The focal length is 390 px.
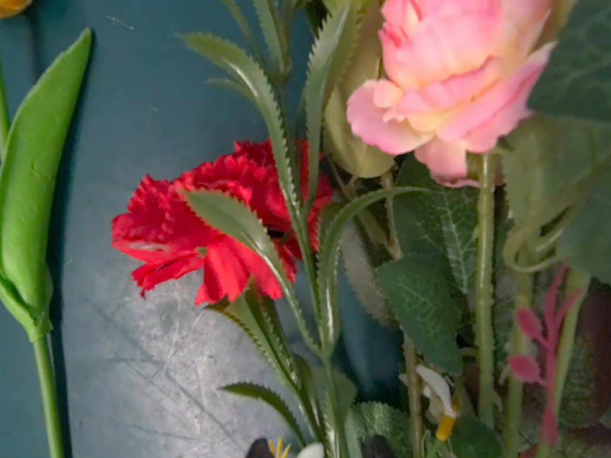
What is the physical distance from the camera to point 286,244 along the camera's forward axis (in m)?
0.124

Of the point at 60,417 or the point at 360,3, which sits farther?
the point at 60,417

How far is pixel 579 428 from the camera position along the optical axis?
3.93 inches

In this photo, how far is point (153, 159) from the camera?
0.525 feet

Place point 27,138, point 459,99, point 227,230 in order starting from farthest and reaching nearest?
point 27,138 > point 227,230 > point 459,99

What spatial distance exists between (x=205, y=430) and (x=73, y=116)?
131mm

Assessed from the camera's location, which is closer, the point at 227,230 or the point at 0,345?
the point at 227,230

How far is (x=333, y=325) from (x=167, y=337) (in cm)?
7.7

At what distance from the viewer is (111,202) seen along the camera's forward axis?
16.2 centimetres

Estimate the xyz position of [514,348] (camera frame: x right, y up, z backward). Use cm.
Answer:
(5.5, -2.9, -10.2)

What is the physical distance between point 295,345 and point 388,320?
37 millimetres

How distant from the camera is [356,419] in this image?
14.0 cm

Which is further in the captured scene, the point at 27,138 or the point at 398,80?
the point at 27,138

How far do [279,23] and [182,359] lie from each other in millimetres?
121

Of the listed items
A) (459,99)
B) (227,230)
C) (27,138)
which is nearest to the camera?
(459,99)

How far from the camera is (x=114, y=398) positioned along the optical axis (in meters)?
0.162

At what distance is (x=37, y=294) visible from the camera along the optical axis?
0.156 m

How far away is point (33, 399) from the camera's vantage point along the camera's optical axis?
0.541 feet

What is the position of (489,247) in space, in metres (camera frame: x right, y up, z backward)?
(0.049, -0.005, -0.103)

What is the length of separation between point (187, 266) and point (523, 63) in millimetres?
103

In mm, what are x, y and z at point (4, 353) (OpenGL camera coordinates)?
(-128, -50, -166)

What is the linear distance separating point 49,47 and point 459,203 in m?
0.169

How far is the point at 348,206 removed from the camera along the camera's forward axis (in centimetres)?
11.8
